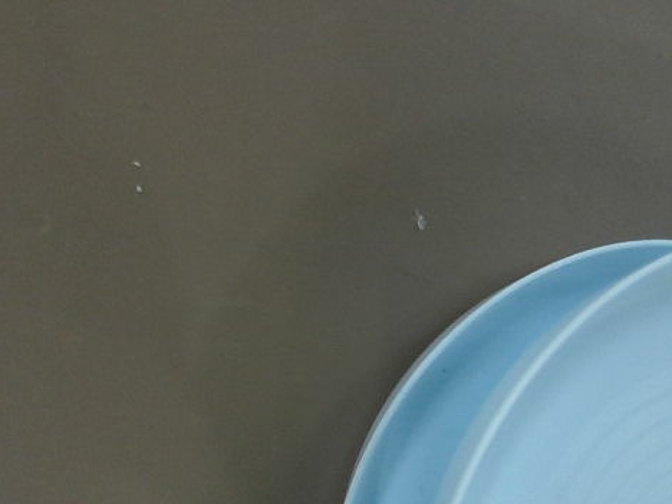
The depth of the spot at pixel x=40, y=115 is 17 cm.
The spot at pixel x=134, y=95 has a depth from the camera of 17 cm.
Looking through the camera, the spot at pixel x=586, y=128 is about 21 cm away.
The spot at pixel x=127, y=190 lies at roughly 17 cm from the camera.
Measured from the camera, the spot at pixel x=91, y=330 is 17 cm away.
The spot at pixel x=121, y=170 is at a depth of 17 cm.
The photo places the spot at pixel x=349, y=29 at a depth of 18 cm.
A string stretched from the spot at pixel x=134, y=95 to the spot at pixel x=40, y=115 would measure 2 cm.
